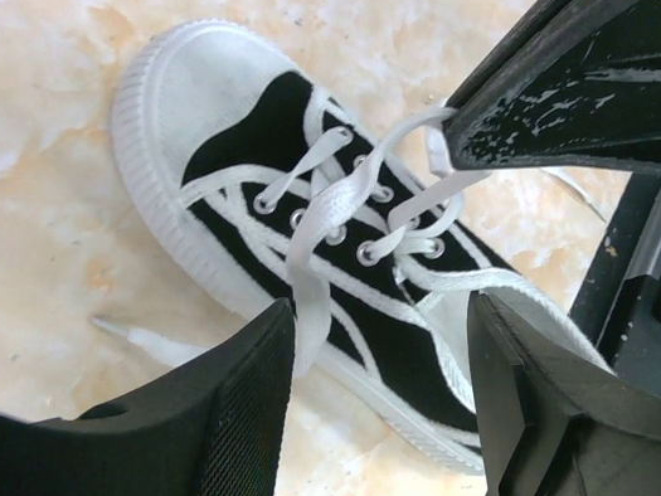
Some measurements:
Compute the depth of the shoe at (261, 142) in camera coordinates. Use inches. 8.6in.
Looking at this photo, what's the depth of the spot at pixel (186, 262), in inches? 9.0in.
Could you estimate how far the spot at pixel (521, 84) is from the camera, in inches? 4.3in.
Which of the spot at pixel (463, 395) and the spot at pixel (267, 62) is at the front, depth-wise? The spot at pixel (463, 395).
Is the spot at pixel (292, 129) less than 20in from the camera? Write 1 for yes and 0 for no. 1
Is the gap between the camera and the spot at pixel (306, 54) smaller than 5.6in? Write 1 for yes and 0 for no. 0
